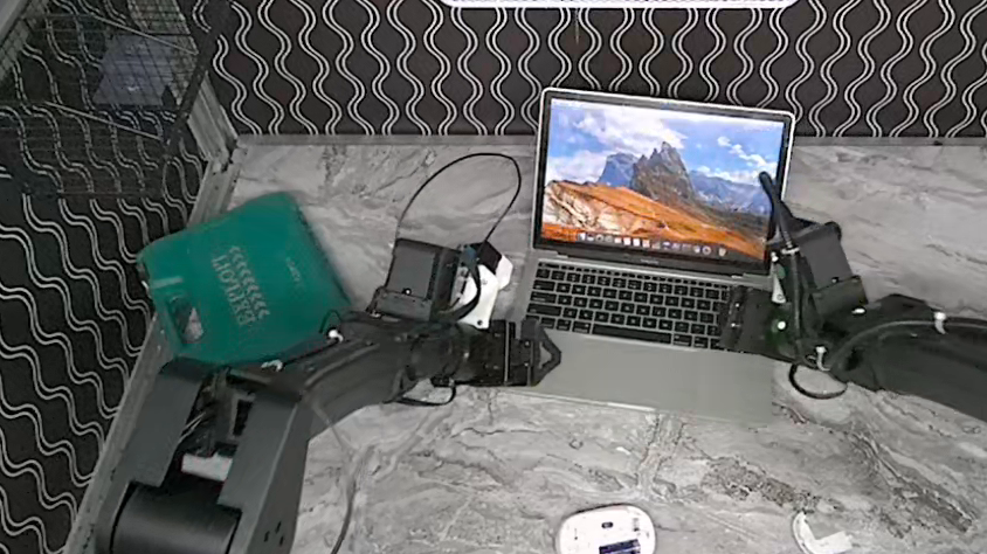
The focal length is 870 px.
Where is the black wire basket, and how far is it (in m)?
(107, 41), 0.998 m
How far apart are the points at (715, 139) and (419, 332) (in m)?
0.473
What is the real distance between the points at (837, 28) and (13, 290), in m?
0.976
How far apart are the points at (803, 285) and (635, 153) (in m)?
0.335
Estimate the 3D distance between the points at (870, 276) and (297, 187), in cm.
76.7
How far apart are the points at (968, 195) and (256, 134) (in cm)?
100.3
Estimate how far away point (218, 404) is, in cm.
53.6
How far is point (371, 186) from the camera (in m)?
1.181
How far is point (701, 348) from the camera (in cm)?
101.0
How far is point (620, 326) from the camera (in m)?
1.024
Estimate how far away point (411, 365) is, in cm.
71.9
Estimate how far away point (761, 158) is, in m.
1.045
